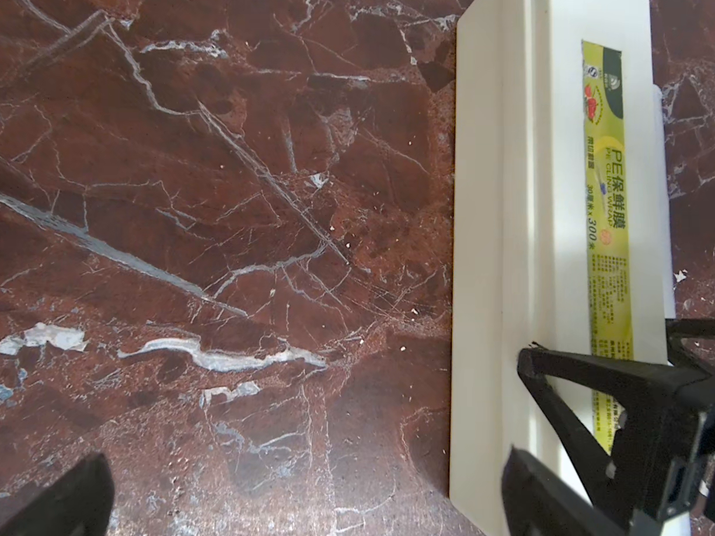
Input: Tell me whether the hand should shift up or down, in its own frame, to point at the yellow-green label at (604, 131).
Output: Shift up.
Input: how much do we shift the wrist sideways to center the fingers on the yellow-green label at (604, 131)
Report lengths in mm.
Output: Roughly 168 mm right.
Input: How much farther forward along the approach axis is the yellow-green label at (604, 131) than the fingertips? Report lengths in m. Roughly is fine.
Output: 0.16 m or so.
